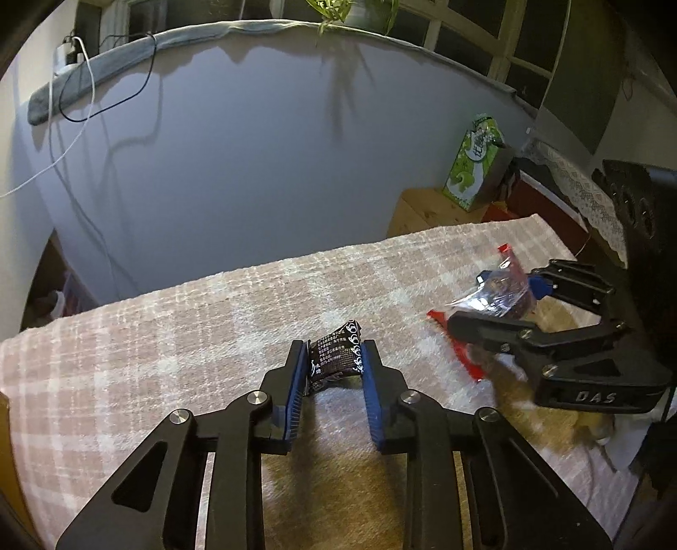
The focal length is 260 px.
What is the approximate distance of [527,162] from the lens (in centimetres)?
76.0

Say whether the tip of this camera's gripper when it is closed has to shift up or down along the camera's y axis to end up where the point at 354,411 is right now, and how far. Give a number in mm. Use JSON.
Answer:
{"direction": "down", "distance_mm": 30}

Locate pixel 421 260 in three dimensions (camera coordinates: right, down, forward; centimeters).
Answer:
(6.8, -1.5, 19.1)

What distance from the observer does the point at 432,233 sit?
0.22 meters

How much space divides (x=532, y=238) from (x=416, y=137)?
48.8 centimetres

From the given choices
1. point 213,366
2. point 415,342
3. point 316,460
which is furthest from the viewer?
point 415,342

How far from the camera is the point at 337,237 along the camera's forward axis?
2.593ft

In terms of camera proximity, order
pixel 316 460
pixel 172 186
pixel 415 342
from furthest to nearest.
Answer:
pixel 172 186 → pixel 415 342 → pixel 316 460

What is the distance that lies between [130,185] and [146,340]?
0.47m

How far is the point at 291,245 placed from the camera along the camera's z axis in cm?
73.3

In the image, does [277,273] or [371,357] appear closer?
[371,357]

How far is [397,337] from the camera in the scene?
0.482 feet

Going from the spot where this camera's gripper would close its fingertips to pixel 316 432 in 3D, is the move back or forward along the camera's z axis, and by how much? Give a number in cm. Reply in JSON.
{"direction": "back", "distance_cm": 2.2}

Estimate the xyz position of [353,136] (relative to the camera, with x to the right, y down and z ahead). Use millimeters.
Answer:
(48, -338, 542)

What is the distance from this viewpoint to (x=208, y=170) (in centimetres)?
46.2

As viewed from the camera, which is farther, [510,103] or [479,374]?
[510,103]

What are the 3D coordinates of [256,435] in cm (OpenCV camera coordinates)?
(-2.2, 4.5, 6.3)

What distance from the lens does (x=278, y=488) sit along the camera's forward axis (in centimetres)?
8.7

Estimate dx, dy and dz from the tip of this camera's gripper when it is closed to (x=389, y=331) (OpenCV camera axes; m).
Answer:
(0.034, -0.005, 0.018)

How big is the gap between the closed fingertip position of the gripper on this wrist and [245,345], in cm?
4.6

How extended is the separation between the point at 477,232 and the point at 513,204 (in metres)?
0.61

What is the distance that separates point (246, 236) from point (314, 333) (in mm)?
557

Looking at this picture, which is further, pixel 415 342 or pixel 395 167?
pixel 395 167

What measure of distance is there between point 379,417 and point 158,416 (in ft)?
0.35

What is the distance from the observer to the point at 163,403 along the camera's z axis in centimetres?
10.1

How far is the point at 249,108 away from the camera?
40.2 centimetres

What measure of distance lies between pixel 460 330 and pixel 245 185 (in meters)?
0.53
